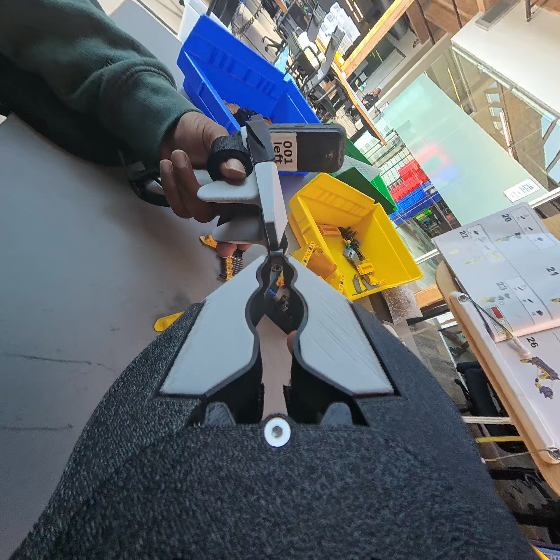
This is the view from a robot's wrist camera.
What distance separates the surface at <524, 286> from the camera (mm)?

315

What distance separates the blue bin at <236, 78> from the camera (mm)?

465

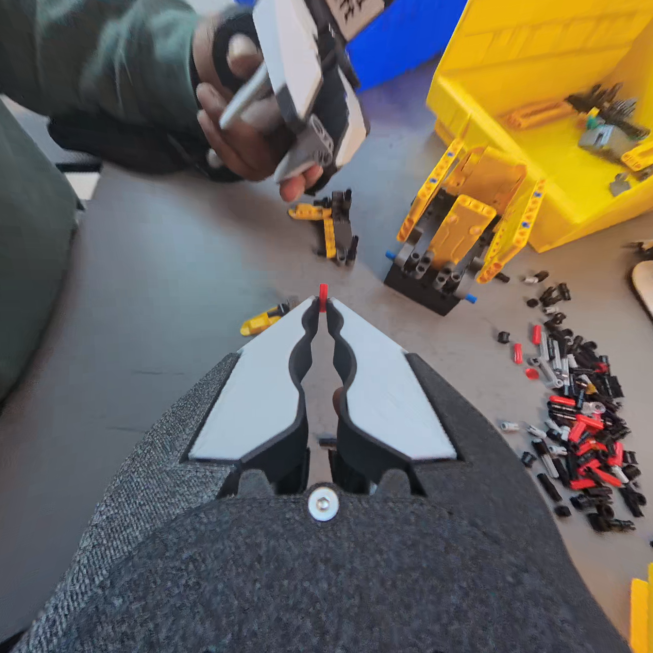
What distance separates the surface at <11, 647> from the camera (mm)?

125

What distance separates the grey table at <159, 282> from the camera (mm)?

214

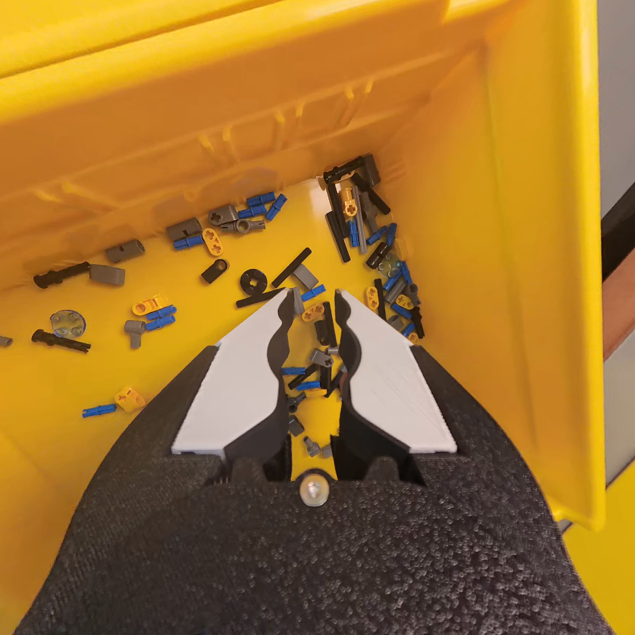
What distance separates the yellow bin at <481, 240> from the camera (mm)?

116

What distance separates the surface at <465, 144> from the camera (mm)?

105

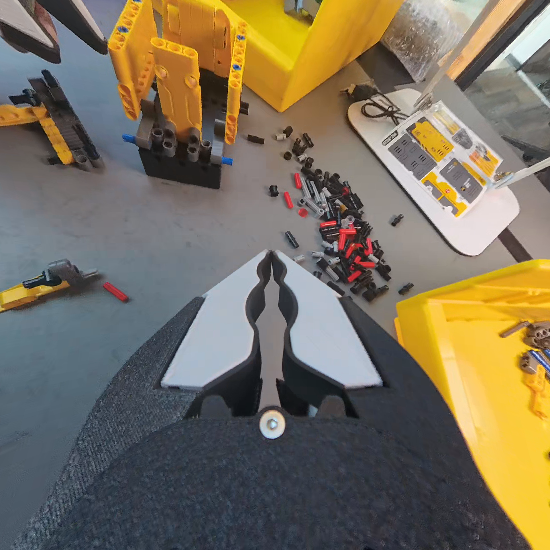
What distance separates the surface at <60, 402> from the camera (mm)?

126

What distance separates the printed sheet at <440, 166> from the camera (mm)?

270

